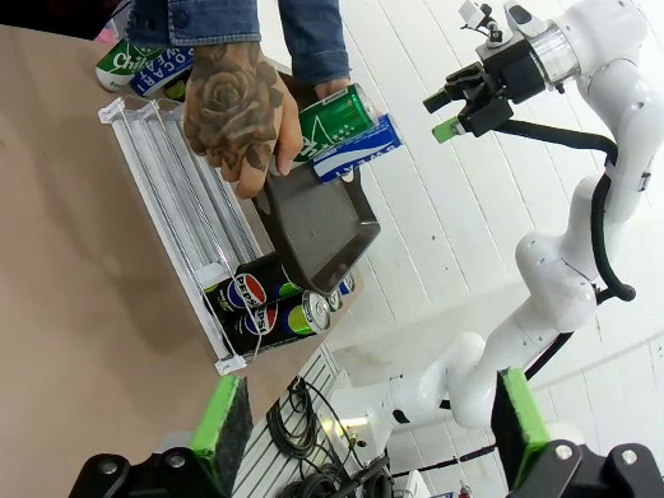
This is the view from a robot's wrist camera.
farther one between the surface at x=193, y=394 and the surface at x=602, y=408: The surface at x=602, y=408.
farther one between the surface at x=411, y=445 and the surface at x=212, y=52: The surface at x=411, y=445.
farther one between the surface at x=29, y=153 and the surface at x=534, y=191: The surface at x=534, y=191.
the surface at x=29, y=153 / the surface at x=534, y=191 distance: 76.3 inches.
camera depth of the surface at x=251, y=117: 15.7 inches.
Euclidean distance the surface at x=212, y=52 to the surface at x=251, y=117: 2.9 inches.
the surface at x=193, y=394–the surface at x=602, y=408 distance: 87.2 inches.
